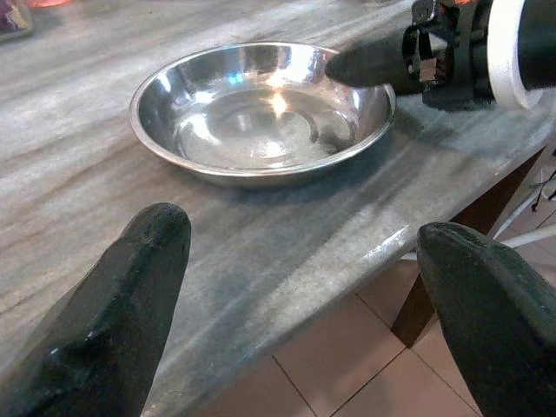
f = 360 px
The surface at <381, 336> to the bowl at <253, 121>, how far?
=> I get 77.8 centimetres.
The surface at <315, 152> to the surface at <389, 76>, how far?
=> I get 6.0 centimetres.
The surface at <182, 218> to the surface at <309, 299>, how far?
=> I get 7.0 centimetres.
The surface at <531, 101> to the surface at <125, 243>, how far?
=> I get 19.9 centimetres.
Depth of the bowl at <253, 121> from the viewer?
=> Roughly 22.8 centimetres.
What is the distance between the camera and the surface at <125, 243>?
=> I'd estimate 7.5 centimetres.
